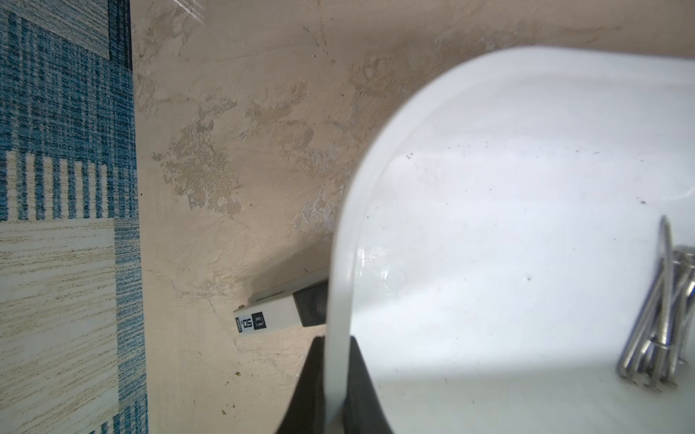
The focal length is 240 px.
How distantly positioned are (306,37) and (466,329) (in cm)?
26.2

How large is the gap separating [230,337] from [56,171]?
285mm

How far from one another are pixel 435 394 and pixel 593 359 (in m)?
0.096

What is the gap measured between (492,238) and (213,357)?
1.010 feet

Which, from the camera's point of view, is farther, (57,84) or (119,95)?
(119,95)

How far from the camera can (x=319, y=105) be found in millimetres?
234

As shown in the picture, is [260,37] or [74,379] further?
[74,379]

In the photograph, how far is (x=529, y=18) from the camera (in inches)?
7.10

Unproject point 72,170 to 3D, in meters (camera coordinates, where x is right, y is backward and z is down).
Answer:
(-0.338, -0.308, -0.048)

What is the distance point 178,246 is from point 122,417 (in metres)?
0.258

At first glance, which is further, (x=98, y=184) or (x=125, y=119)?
(x=125, y=119)

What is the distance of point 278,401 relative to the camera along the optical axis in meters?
0.252

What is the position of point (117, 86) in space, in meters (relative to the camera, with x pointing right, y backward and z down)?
(-0.328, -0.360, -0.174)

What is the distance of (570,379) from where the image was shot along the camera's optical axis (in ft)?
0.457

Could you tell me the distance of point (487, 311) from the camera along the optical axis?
0.422 ft

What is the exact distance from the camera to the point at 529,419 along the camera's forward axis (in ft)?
0.419

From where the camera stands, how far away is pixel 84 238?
314 mm

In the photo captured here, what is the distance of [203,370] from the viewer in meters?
0.285

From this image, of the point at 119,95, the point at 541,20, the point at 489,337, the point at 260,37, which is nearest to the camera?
the point at 489,337

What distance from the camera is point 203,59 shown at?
278mm

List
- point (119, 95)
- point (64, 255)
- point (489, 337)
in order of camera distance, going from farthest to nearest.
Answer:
point (119, 95) > point (64, 255) > point (489, 337)

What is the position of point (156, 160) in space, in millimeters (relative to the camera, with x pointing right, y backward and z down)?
(-227, -304, -60)

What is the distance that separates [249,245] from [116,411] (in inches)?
12.34
